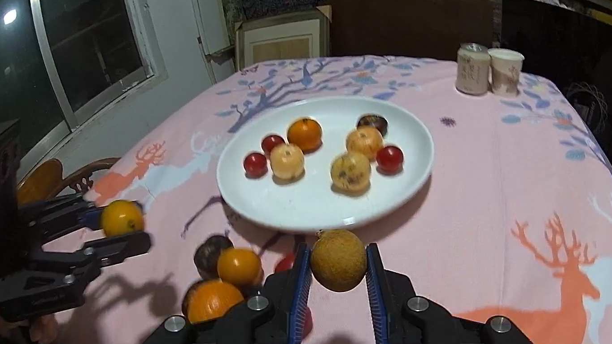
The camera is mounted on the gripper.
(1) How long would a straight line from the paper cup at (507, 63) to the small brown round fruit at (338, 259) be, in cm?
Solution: Roughly 49.3 centimeters.
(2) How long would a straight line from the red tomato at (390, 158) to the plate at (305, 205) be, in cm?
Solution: Roughly 10.3 centimeters.
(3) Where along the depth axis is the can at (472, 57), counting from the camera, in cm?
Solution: Roughly 42.0 centimeters.
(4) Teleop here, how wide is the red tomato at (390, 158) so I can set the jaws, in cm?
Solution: Roughly 3.0 centimeters.
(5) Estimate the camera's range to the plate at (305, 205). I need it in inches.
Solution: Roughly 11.3 inches.
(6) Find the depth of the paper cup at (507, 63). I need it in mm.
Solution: Roughly 403 millimeters.
